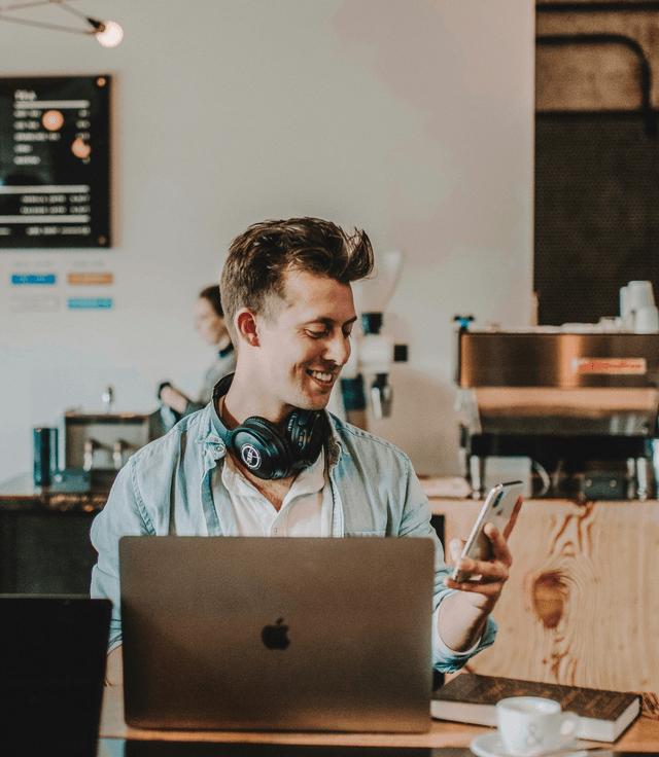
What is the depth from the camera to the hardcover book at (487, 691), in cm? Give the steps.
Edges: (432, 693), (634, 719)
True size across the view ≈ 27.6 cm
Size in the image = √((634 − 432)² + (719 − 693)²) = 204 px
Focal length ≈ 780 px
Distance from the camera = focal length × true size ÷ size in the image = 780 × 27.6 ÷ 204 = 105.5 cm
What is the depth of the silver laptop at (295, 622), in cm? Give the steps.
Edges: (122, 632), (430, 636)
True size across the view ≈ 35.5 cm
Size in the image = √((430 − 122)² + (636 − 632)²) = 308 px
Distance from the camera = focal length × true size ÷ size in the image = 780 × 35.5 ÷ 308 = 89.9 cm
